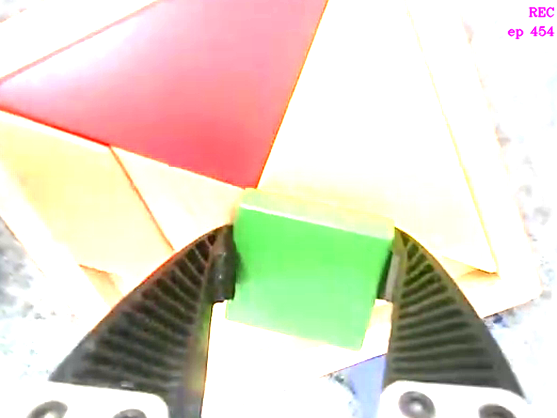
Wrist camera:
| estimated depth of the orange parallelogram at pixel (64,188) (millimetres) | 125 |
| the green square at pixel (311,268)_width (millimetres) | 36 |
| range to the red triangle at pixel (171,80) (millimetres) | 116 |
